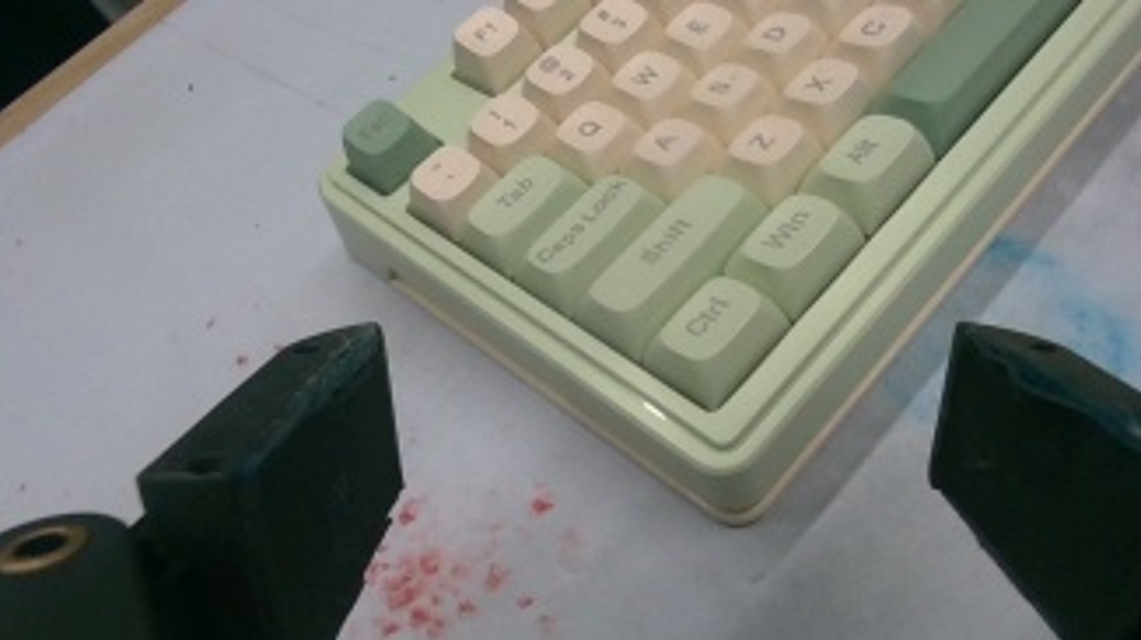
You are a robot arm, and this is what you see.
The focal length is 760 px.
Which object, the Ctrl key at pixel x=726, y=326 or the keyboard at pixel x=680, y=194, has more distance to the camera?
the keyboard
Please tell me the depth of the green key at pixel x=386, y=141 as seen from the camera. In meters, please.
0.180 m
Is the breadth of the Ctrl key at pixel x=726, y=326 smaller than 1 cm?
no
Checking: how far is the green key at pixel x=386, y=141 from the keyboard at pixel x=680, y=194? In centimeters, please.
7.4 cm
